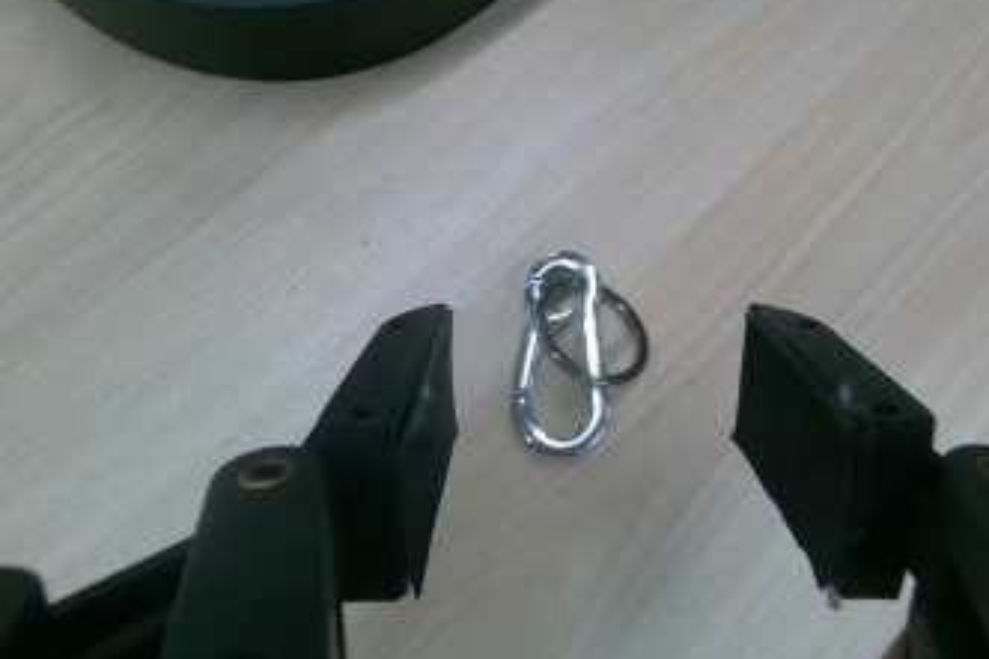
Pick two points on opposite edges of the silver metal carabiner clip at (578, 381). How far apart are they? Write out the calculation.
Physical span ≈ 4.7 cm
Edges: (570, 453), (593, 267)
Apparent span = sqrt((593 - 570)^2 + (453 - 267)^2) = 187 px
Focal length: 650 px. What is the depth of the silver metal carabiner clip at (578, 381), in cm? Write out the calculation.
Distance = focal length * physical span / apparent span = 650 * 4.7 / 187 = 16.3 cm
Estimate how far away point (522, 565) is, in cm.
15.1
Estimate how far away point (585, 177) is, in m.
0.170
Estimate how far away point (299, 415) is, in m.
0.150
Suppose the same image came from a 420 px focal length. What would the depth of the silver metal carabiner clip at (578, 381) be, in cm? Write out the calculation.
Distance = focal length * physical span / apparent span = 420 * 4.7 / 187 = 10.6 cm
